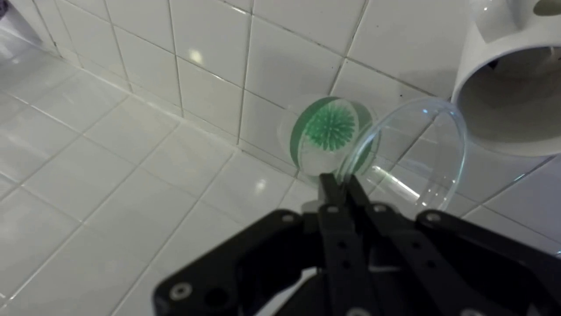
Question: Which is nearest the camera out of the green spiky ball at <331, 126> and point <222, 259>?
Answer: Of the green spiky ball at <331, 126> and point <222, 259>, the camera is closer to point <222, 259>.

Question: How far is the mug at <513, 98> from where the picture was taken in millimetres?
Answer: Along the camera's viewing axis, the mug at <513, 98> is 254 millimetres out.

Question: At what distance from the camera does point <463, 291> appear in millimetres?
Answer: By my estimate, point <463, 291> is 76 millimetres from the camera.

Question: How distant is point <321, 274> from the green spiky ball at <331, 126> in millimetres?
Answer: The vector from the green spiky ball at <331, 126> to point <321, 274> has a length of 115 millimetres.

